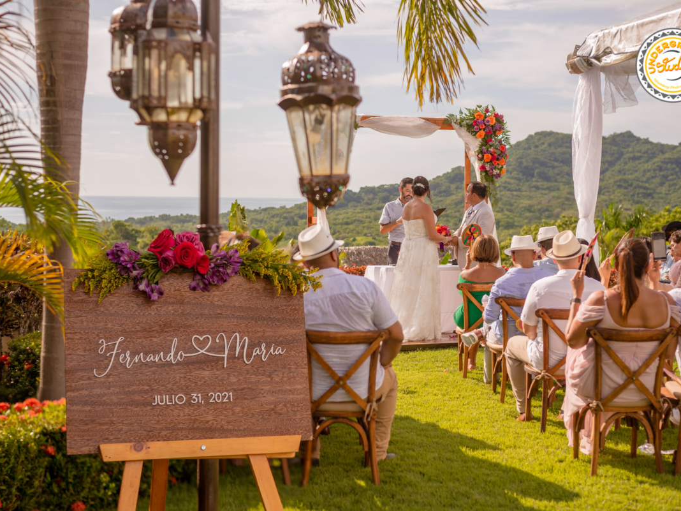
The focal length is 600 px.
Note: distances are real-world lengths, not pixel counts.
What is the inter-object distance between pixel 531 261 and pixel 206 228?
12.1ft

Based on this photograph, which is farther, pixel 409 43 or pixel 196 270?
pixel 409 43

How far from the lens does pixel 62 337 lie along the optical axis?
3.86 meters

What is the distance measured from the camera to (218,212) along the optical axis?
2.40 meters

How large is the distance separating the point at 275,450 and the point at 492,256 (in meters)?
3.97

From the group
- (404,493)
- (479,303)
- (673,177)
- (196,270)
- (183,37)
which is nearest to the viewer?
(183,37)

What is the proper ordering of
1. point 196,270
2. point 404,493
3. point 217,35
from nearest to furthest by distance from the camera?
point 217,35, point 196,270, point 404,493

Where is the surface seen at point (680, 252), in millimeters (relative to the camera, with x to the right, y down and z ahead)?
(3247, -30, 5628)

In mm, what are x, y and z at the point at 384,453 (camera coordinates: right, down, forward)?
(300, 1338, 4037)

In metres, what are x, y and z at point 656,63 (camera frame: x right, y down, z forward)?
(3.60, -2.19, 6.73)

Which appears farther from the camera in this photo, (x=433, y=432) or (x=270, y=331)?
(x=433, y=432)

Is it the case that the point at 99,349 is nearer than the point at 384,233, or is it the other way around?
the point at 99,349

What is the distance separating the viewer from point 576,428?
3987 millimetres

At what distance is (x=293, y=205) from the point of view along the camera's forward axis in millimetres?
12605

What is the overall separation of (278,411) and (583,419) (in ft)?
7.97

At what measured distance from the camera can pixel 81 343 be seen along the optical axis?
2509 mm

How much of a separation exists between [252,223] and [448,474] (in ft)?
17.5

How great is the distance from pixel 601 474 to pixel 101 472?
3014mm

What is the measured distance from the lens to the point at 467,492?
357 centimetres

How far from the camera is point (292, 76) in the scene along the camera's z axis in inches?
77.4

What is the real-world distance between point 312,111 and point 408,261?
19.8ft

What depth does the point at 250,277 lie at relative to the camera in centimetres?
268

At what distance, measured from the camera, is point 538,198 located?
27.5 meters
